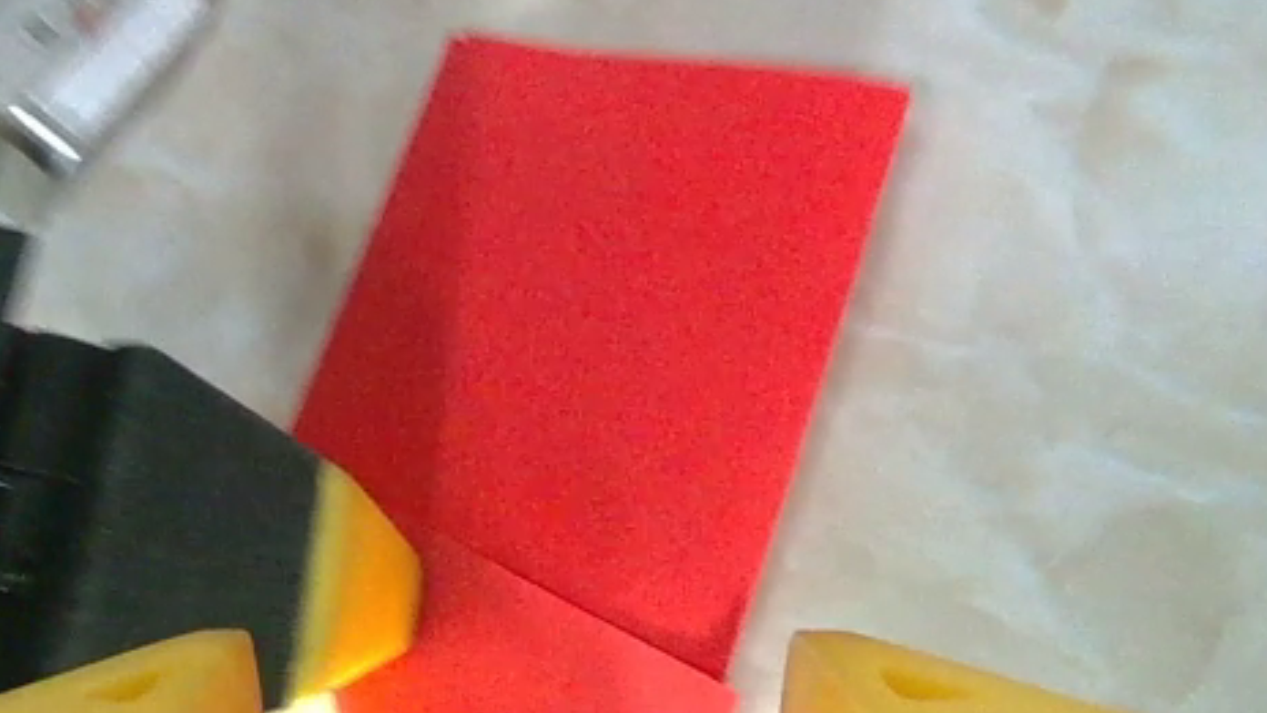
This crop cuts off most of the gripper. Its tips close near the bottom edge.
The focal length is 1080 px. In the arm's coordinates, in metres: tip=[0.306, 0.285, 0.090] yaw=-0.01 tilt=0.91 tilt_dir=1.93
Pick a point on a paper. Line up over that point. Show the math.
Paper: pixel (599, 337)
Spot straight below the gripper: (749, 689)
Error right in the picture: about -0.022 m
Error up in the picture: about 0.060 m
Picture right, in the arm's axes = (cos(yaw), sin(yaw)) = (cos(-0.01), sin(-0.01)) = (1.000, -0.010)
Picture up, in the arm's axes = (-sin(yaw), cos(yaw)) = (0.010, 1.000)
Move = error right * picture right + error up * picture up = -0.022 * (1.000, -0.010) + 0.060 * (0.010, 1.000) = (-0.021, 0.060) m
Goal = tip + move = (0.306, 0.285) + (-0.021, 0.060) = (0.285, 0.345) m
Distance to move = sqrt((-0.021)^2 + 0.060^2) = 0.064 m
Lined up to begin with (within 0.02 m)? 0.064 >= 0.02, so no
